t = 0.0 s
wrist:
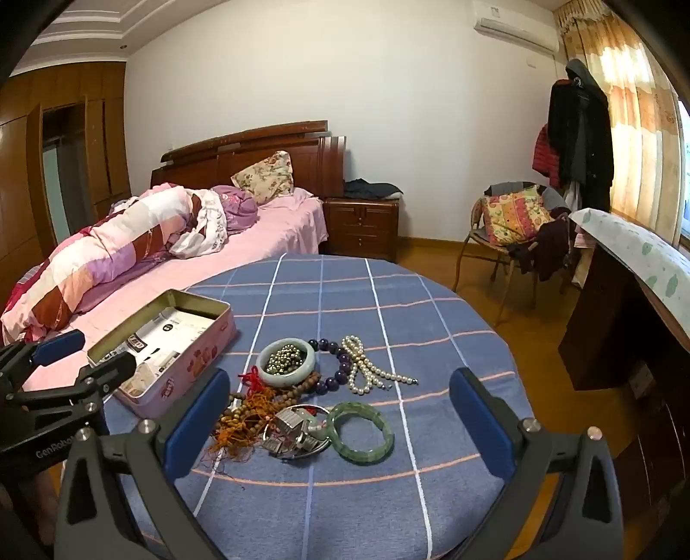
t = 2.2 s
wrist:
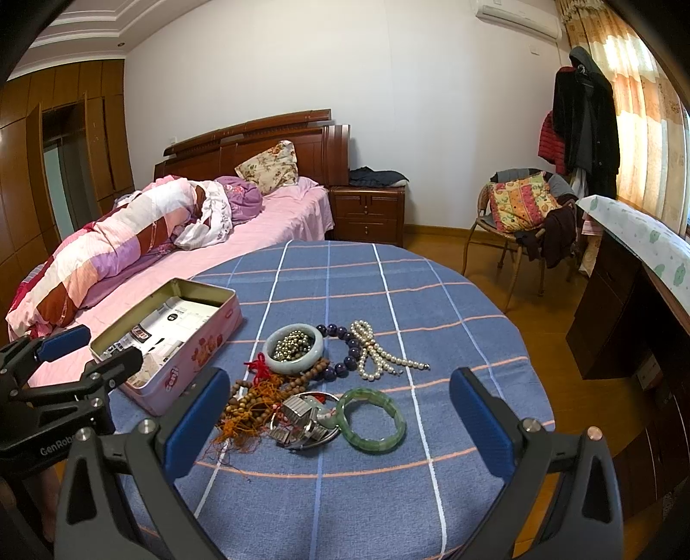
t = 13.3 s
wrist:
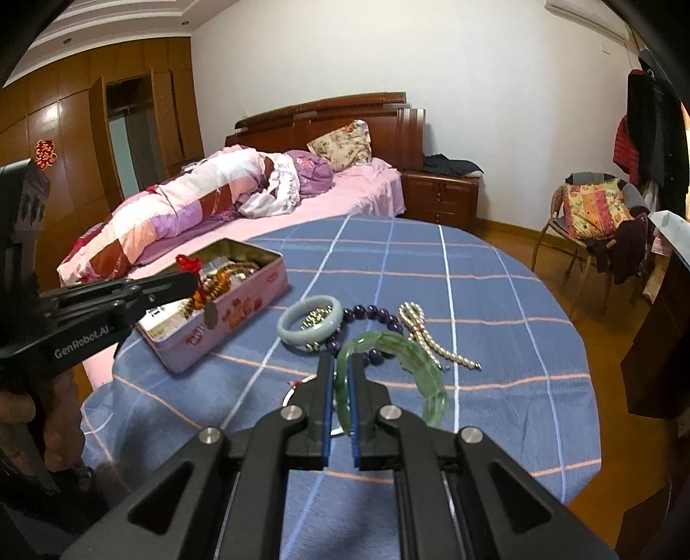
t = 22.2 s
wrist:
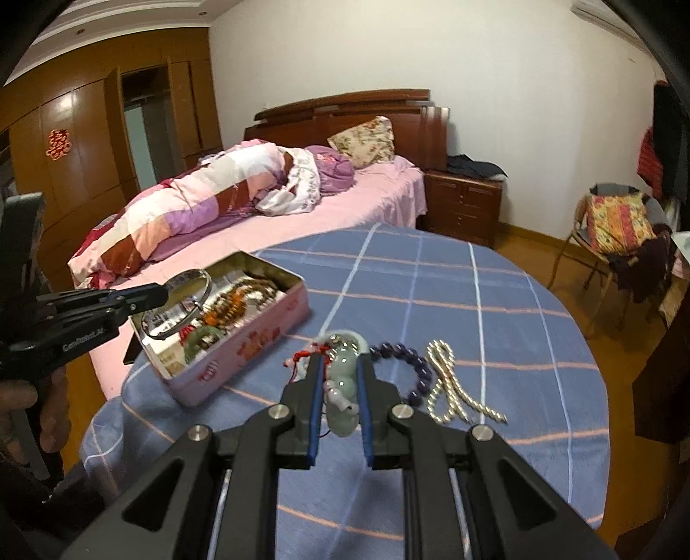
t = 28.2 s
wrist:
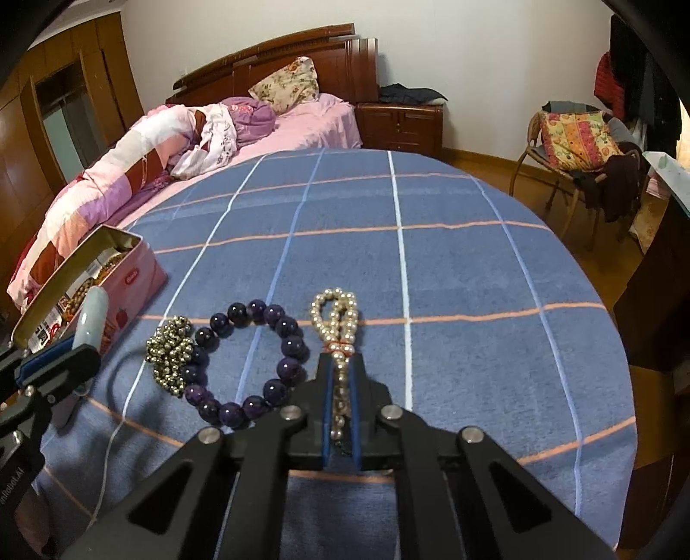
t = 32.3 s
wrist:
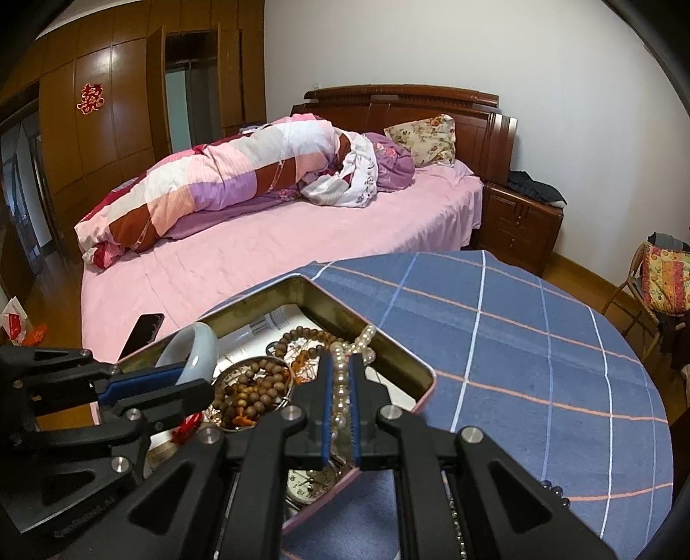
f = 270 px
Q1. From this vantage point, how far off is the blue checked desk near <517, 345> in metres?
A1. 0.216 m

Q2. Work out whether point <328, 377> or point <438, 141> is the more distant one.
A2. point <438, 141>

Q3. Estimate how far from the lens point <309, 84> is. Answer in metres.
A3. 2.032 m

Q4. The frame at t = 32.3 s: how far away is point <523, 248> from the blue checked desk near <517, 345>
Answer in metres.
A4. 1.474 m

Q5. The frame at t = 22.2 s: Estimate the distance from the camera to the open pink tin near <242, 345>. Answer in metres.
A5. 0.256 m

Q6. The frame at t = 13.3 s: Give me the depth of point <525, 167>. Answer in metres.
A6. 1.427 m

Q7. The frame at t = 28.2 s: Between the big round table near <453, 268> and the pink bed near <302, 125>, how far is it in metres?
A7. 1.253 m

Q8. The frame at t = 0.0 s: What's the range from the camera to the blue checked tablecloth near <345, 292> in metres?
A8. 0.454 m

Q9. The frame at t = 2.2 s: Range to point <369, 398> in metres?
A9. 0.243 m

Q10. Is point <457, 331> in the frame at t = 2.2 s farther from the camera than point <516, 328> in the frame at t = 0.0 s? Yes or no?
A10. no

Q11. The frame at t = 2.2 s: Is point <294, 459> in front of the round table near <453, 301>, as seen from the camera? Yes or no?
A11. yes

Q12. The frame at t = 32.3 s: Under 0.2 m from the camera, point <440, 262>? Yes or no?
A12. no

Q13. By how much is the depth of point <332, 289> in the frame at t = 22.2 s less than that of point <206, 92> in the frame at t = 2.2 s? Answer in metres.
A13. 1.355 m

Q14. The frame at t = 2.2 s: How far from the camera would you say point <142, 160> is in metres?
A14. 2.190 m

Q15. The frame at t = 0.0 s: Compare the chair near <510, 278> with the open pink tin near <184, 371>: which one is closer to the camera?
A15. the open pink tin

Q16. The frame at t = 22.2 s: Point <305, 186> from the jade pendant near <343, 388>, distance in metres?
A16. 1.131 m

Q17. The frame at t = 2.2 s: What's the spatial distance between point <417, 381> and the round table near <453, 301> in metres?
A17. 0.155 m

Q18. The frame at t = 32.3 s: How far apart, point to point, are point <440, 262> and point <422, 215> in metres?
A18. 0.637 m

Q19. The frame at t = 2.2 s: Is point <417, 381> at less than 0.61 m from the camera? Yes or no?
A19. yes

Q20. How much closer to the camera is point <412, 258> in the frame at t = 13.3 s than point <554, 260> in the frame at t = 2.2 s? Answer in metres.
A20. 0.571 m

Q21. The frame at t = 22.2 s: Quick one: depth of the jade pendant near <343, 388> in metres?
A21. 0.104 m

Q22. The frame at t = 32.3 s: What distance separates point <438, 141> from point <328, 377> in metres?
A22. 1.691 m

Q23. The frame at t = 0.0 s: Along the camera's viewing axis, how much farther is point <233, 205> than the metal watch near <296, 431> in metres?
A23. 1.063 m

